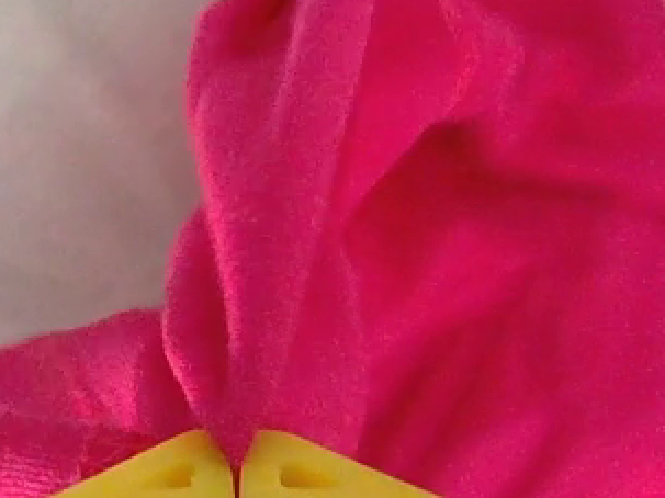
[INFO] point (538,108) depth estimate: 29.4 centimetres
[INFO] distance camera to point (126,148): 24.9 centimetres
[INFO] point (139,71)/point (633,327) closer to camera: Point (139,71)
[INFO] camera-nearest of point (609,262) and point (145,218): Point (145,218)
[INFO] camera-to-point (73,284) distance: 24.5 centimetres
